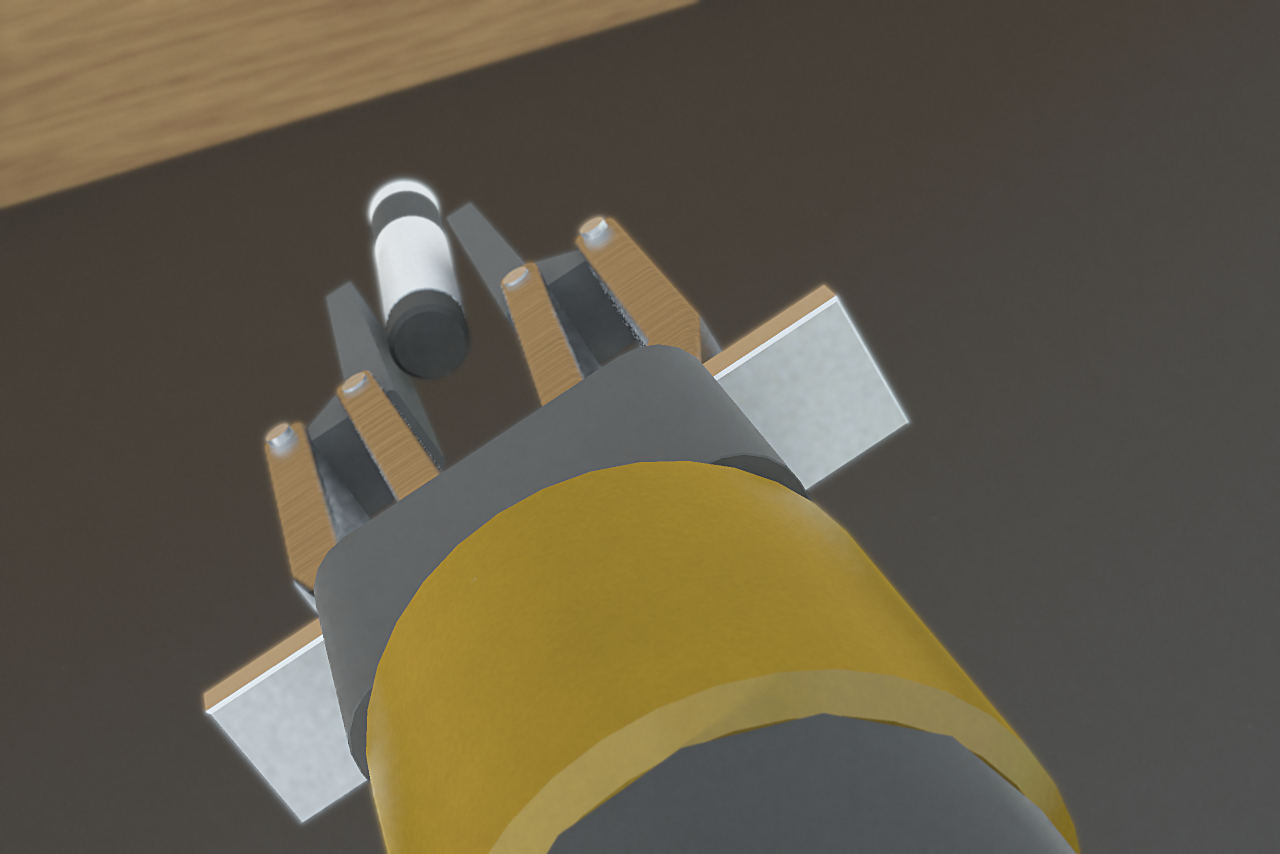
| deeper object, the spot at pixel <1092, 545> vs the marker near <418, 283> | the spot at pixel <1092, 545> |
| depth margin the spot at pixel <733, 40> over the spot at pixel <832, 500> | 0.771 metres |
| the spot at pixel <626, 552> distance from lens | 0.201 metres |
